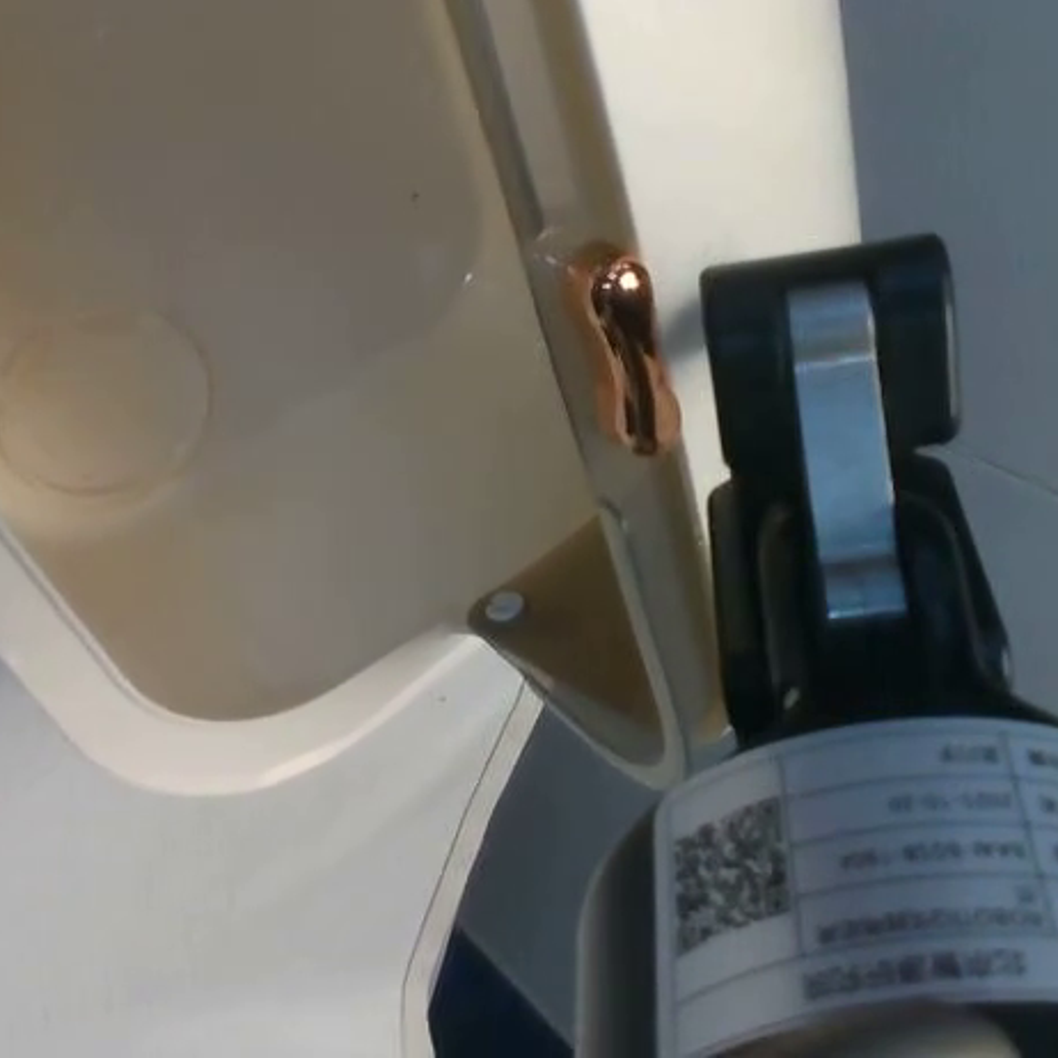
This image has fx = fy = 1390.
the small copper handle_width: 13 mm
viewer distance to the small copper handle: 244 mm
